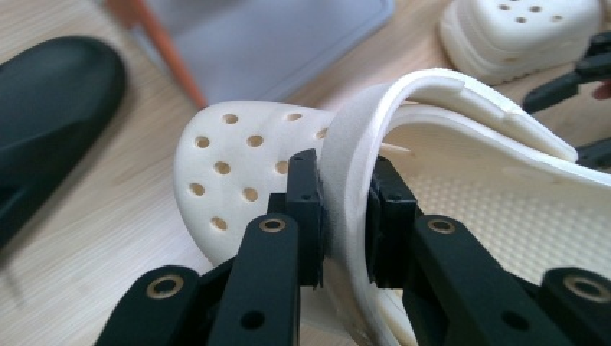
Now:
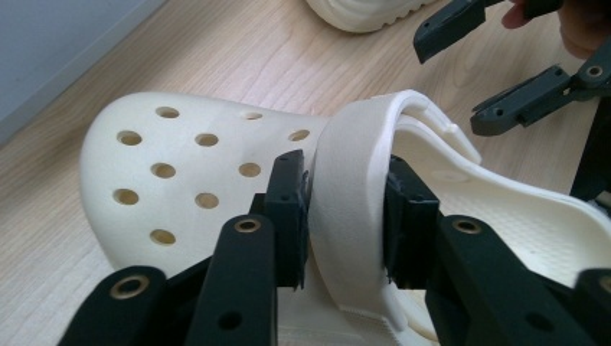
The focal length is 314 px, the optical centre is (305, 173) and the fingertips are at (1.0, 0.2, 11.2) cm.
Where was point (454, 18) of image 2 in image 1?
[555, 90]
